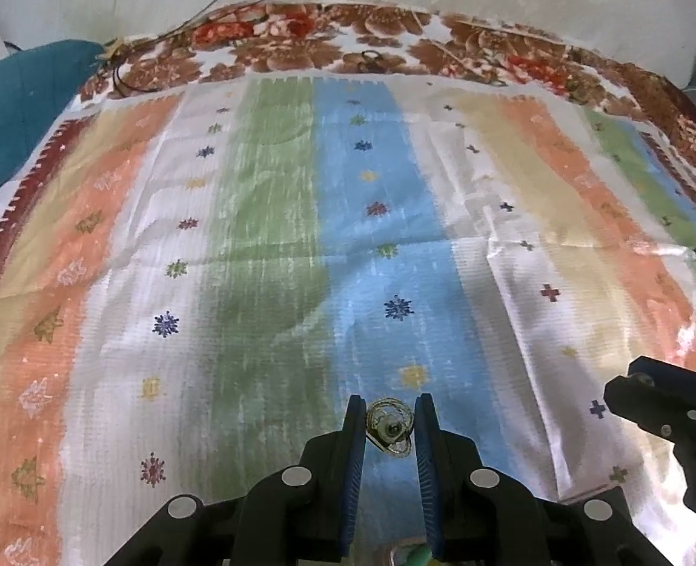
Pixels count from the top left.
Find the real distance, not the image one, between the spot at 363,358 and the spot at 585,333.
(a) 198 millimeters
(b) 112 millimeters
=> (a)
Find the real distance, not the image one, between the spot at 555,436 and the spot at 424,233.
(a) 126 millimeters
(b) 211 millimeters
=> (b)
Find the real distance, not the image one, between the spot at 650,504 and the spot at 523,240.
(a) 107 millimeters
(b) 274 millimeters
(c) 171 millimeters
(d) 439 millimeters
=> (b)
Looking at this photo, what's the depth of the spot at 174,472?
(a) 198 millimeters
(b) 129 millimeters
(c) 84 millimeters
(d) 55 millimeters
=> (a)
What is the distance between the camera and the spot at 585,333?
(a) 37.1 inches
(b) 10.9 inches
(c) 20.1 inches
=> (b)
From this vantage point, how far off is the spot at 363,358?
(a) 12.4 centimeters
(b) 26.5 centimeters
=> (b)
